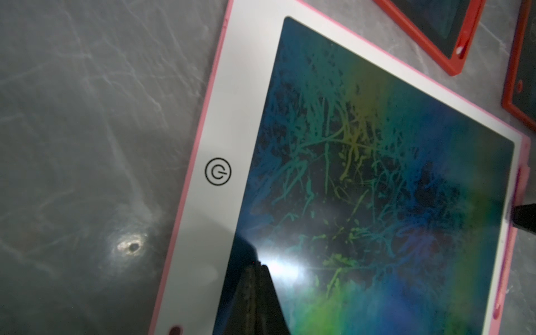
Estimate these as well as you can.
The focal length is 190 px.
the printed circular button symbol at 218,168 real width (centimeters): 1.2
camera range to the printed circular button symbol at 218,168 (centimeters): 9.0
